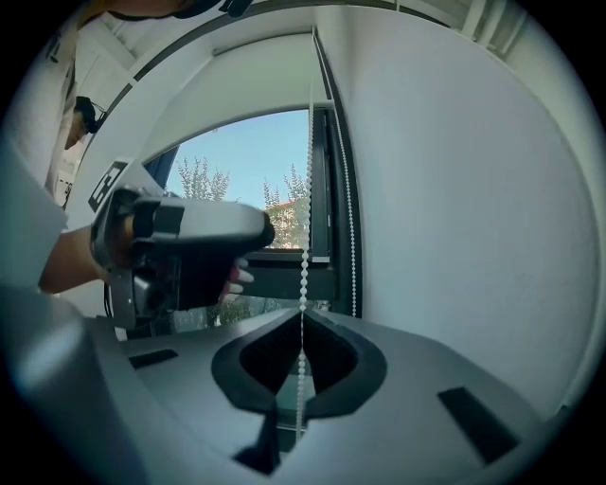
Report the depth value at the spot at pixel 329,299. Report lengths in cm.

approximately 25.6 centimetres

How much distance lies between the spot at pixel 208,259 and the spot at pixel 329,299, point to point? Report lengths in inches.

approximately 8.7 inches

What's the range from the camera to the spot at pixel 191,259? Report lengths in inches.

approximately 3.9 inches

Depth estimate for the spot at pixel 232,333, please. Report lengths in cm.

approximately 6.2 centimetres

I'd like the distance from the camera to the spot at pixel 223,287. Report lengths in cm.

approximately 12.2 centimetres

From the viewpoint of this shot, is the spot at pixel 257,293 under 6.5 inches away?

no

